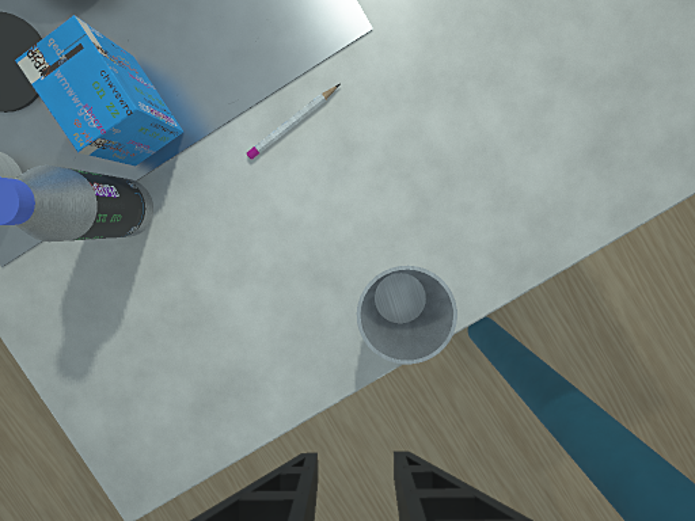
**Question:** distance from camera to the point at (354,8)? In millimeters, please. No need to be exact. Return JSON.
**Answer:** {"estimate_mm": 389}

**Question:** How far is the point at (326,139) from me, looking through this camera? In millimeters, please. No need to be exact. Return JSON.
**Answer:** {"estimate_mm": 402}

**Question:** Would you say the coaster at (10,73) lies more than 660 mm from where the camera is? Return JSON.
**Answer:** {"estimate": false}

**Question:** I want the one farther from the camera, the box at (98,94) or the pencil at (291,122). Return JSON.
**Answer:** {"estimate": "pencil"}

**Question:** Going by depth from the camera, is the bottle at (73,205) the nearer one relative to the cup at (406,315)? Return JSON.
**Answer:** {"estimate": true}

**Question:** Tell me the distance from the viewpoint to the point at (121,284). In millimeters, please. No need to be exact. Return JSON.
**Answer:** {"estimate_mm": 425}

